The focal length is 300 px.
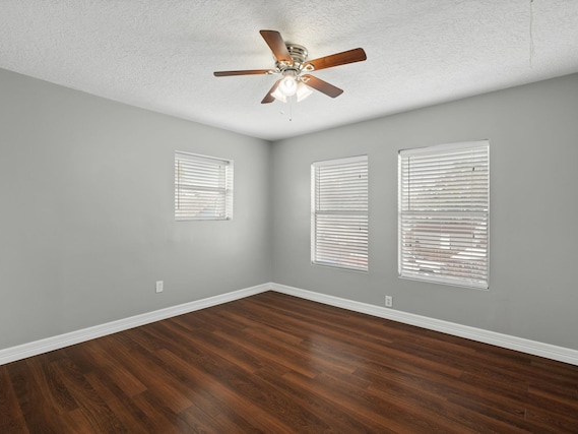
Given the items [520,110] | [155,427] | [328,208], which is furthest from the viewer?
[328,208]

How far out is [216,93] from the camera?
303 centimetres

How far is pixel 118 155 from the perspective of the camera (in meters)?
3.31

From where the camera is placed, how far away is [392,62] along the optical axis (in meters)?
2.46

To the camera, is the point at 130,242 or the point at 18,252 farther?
the point at 130,242

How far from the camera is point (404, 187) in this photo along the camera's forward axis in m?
3.68

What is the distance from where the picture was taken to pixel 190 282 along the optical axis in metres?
4.00

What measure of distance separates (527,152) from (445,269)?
4.54 feet

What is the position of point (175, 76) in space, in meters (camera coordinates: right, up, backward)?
(-1.03, 1.27, -2.70)

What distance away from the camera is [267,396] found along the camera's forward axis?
215 cm

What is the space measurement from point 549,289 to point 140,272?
13.7 feet

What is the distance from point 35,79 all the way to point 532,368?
200 inches

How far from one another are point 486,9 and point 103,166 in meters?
3.54

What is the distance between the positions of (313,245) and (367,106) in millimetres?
2131

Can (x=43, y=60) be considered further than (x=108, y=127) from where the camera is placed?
No

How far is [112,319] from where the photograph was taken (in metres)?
3.27

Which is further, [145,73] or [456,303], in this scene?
[456,303]

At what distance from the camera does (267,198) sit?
16.7ft

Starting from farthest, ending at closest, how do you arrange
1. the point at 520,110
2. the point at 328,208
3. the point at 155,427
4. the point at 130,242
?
1. the point at 328,208
2. the point at 130,242
3. the point at 520,110
4. the point at 155,427

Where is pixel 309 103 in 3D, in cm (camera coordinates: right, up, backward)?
(22, 126, -332)

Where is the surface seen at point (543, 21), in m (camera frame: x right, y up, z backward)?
(1.64, 1.26, -1.96)

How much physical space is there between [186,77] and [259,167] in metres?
2.31

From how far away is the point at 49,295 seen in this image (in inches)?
111
